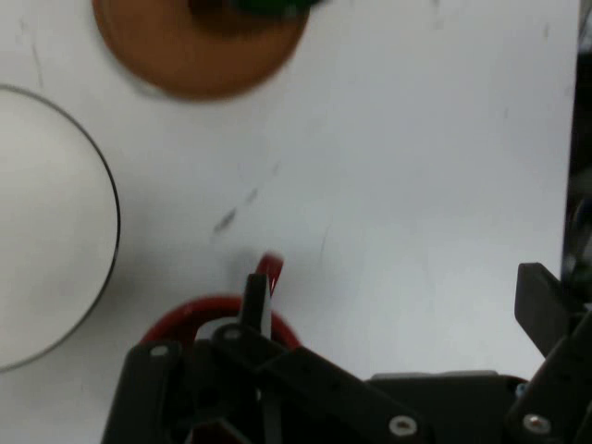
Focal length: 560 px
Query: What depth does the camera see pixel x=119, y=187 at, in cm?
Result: 38.8 centimeters
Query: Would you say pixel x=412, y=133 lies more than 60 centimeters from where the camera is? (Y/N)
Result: N
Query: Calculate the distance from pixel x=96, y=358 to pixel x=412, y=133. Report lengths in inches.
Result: 10.5 inches
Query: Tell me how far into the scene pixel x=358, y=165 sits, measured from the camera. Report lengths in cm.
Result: 39.7 centimeters
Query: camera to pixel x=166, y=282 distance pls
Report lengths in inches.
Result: 15.1 inches
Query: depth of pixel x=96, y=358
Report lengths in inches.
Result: 14.8 inches
